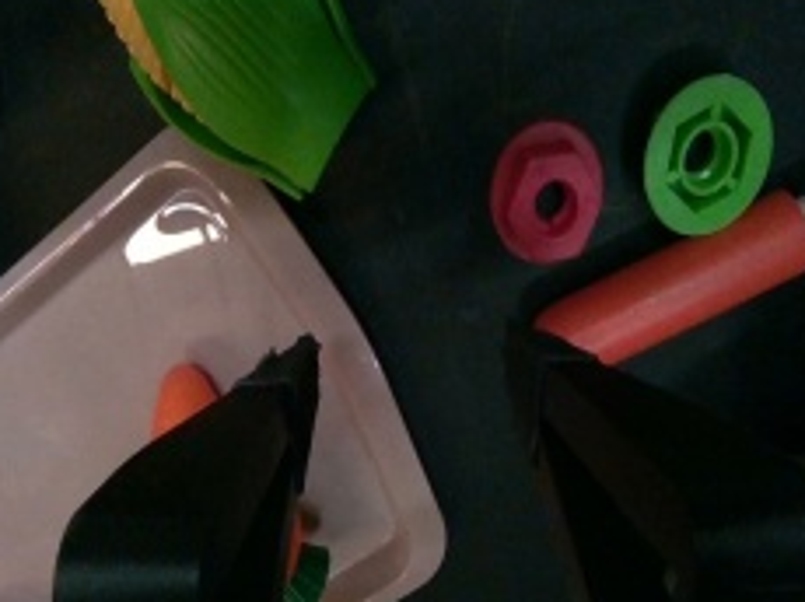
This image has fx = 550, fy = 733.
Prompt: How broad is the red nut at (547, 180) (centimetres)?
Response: Something like 3.1 cm.

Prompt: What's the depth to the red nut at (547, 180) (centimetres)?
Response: Looks like 15.9 cm.

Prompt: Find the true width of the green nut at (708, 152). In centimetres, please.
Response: Probably around 3.3 cm.

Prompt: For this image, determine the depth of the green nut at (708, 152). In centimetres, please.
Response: It's about 15.8 cm away.

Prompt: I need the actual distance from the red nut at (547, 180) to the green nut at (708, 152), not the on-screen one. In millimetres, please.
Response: Around 47 mm.

